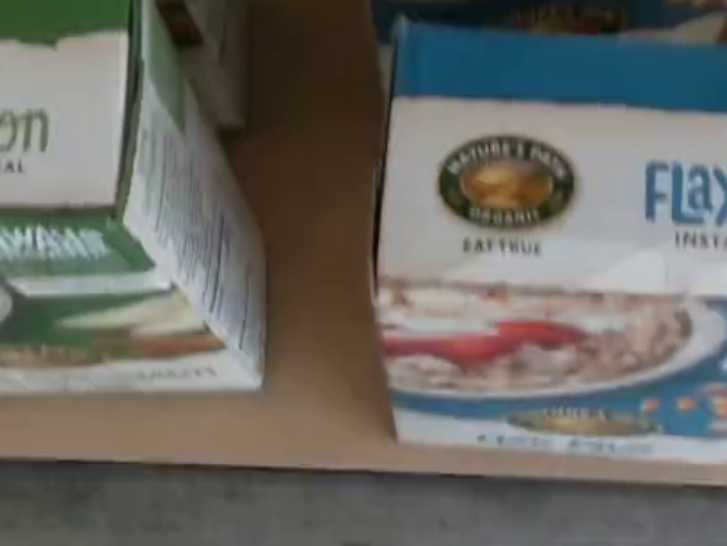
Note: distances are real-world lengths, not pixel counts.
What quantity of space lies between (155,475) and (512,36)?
12.90 inches

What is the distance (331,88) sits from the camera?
45.8 centimetres

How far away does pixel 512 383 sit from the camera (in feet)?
0.979

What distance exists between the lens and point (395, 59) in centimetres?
24.3

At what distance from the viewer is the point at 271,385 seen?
42.9cm

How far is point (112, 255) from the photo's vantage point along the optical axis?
0.827 ft

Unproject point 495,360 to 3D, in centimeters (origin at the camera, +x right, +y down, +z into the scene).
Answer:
(3.5, 2.3, 27.9)

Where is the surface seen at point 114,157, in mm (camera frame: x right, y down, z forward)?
(-54, -25, 239)

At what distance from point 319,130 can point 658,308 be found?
0.248m

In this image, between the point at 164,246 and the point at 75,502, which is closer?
the point at 164,246

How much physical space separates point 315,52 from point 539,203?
255 mm

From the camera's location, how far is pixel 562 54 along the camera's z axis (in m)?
0.239

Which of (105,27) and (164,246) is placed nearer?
(105,27)

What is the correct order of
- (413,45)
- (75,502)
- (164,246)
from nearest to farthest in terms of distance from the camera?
(413,45), (164,246), (75,502)

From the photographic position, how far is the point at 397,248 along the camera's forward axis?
22.8cm

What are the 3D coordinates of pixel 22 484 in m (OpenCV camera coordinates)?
(-0.160, 0.099, 0.507)

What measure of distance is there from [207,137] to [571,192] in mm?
135

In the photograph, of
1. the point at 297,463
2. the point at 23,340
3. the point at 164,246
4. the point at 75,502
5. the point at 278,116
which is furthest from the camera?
the point at 75,502

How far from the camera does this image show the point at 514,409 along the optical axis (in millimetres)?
325

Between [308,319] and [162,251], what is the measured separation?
0.169 meters

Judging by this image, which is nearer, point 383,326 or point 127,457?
point 383,326

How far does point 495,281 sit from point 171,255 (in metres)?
0.094

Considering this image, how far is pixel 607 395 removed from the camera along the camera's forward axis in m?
0.302
